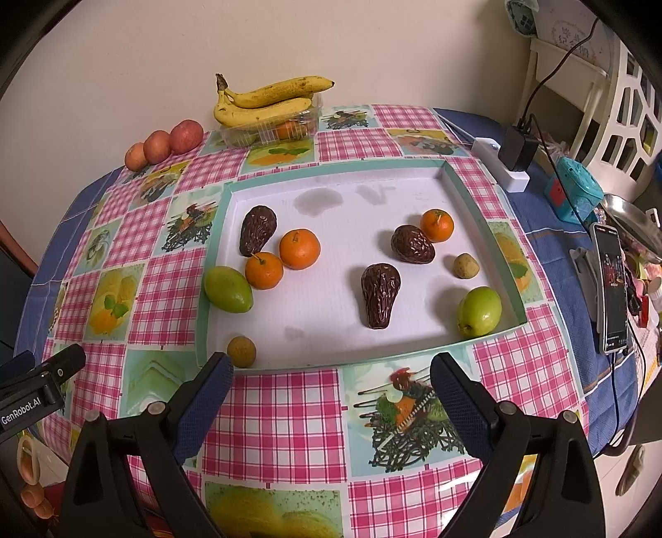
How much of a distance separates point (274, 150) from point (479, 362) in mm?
409

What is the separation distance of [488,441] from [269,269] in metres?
0.205

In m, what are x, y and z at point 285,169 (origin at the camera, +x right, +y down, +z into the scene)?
(-0.063, -0.162, 0.328)

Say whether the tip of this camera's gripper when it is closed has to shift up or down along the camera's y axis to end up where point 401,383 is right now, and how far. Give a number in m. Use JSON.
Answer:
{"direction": "down", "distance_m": 0.044}

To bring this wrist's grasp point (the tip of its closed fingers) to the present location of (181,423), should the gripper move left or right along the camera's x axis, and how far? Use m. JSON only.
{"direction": "left", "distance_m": 0.047}

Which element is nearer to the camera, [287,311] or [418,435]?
[418,435]

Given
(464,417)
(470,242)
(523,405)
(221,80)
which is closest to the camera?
(464,417)

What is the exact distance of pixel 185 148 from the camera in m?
0.414

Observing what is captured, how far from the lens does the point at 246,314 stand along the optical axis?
0.230m

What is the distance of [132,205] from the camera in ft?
1.156

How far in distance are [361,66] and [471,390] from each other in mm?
572

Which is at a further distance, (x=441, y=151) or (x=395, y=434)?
(x=441, y=151)

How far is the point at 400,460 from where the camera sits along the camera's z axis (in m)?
0.154

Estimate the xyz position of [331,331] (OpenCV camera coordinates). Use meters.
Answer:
(0.001, 0.041, 0.216)

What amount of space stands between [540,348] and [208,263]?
34.8 cm

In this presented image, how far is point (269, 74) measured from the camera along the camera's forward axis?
38.0 centimetres

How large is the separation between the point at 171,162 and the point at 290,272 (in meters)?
0.423

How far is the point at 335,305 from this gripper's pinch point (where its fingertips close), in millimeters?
100

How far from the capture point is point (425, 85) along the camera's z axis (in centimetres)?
40.2

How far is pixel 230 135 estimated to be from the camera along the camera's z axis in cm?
35.4

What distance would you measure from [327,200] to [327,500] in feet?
0.999

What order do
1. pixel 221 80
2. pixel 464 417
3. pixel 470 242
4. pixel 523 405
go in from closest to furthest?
pixel 464 417 < pixel 523 405 < pixel 470 242 < pixel 221 80

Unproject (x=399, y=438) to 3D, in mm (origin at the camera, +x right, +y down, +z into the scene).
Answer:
(54, 119, 165)

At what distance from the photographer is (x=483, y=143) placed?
0.318 metres

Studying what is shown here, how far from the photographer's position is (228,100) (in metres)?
0.339

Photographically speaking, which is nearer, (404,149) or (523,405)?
(523,405)

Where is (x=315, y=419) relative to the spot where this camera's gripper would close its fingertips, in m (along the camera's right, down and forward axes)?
(-0.012, 0.069, 0.051)
